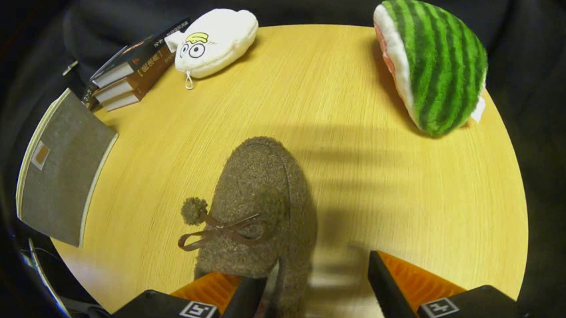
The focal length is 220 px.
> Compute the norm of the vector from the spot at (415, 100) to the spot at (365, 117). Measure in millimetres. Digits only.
65
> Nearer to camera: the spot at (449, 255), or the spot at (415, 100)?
spot at (449, 255)
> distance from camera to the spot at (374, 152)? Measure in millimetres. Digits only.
217
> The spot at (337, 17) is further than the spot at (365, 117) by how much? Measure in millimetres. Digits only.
268
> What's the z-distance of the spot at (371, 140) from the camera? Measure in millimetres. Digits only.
226
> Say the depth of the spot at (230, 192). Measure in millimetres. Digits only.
162
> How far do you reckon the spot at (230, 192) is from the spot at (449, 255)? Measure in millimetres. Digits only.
203
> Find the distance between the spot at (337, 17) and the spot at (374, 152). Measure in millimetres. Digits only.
571
